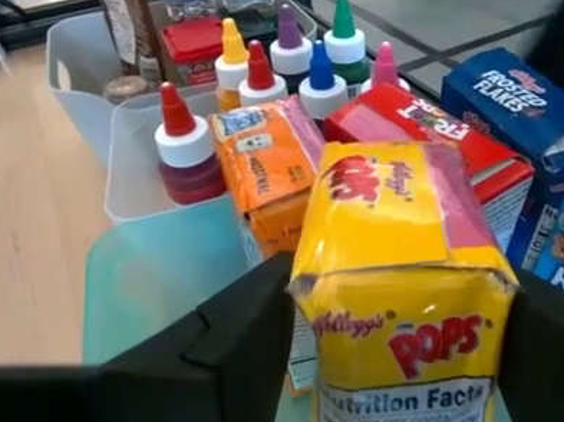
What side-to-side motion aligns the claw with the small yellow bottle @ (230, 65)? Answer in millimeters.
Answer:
left 81 mm
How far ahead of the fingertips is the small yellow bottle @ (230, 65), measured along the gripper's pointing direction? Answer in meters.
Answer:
~0.196 m
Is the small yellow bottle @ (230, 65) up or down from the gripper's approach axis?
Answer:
up
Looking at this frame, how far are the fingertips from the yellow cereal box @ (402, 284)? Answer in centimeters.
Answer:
~3.1 cm
